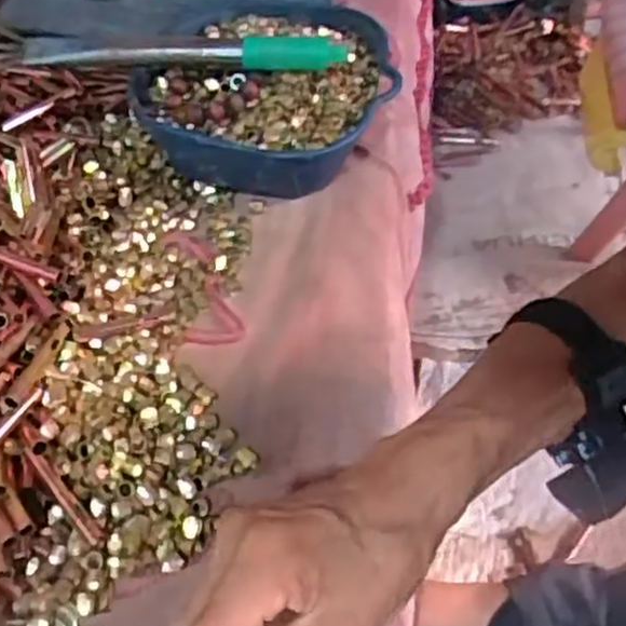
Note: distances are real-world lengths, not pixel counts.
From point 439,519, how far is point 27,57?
511mm

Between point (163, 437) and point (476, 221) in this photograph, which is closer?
point (163, 437)

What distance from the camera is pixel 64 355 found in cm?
57.4

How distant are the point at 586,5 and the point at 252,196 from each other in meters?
1.107

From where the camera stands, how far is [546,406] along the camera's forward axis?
0.414m

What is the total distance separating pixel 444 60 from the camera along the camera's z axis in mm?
1607

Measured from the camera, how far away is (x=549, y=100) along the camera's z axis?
150.7 centimetres

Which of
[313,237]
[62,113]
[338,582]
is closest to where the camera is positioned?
[338,582]

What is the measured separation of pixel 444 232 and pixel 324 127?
2.241ft

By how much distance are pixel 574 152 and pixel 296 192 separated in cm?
85.0

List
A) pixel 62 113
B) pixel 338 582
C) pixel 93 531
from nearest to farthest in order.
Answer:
1. pixel 338 582
2. pixel 93 531
3. pixel 62 113

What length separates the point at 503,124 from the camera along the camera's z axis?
59.18 inches

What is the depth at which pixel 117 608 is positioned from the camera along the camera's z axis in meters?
0.491

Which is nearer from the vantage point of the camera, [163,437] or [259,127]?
[163,437]

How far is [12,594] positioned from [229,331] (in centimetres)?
24.2

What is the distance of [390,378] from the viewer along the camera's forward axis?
1.957ft

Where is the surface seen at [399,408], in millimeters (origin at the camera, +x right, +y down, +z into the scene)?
(60, 68, 597)

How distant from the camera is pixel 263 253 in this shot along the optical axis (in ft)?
2.210

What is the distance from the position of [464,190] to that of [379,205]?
727mm

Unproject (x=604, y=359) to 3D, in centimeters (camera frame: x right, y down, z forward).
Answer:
(14.6, 2.3, 43.3)

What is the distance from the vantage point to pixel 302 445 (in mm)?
557

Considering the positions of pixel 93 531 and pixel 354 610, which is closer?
pixel 354 610

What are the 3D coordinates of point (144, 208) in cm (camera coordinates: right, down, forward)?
(-15.1, -9.3, 69.8)
